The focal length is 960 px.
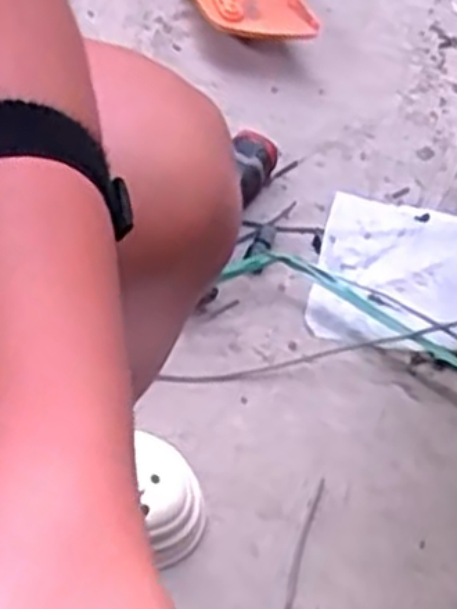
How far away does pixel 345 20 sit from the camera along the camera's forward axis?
3.487ft

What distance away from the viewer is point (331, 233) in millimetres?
925

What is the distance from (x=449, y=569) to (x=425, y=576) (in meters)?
0.020

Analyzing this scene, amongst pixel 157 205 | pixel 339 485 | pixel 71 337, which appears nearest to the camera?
pixel 71 337

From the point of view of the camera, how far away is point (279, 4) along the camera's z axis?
103.4 centimetres

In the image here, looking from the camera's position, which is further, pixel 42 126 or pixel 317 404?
pixel 317 404

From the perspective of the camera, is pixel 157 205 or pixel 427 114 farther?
pixel 427 114

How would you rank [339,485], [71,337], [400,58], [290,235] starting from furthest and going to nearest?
[400,58] → [290,235] → [339,485] → [71,337]

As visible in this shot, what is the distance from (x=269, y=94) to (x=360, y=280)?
247 mm

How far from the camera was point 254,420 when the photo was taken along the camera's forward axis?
823 mm

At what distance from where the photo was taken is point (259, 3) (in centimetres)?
105.1

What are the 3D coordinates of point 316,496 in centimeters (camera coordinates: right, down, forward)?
(7.1, 15.6, 79.2)

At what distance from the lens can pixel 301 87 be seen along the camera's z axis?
1.038 metres

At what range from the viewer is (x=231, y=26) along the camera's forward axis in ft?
3.491

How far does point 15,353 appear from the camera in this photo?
24.3 cm

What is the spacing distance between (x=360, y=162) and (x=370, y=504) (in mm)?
360

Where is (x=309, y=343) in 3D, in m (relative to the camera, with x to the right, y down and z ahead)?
(0.072, 0.035, 0.867)

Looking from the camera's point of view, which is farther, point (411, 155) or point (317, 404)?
point (411, 155)

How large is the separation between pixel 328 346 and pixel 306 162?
211 mm

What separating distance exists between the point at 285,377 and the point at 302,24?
0.388 m

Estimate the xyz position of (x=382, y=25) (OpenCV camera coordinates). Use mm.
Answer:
(173, -312, 1072)

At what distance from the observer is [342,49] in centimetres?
105.9

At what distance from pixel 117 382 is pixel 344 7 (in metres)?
0.923
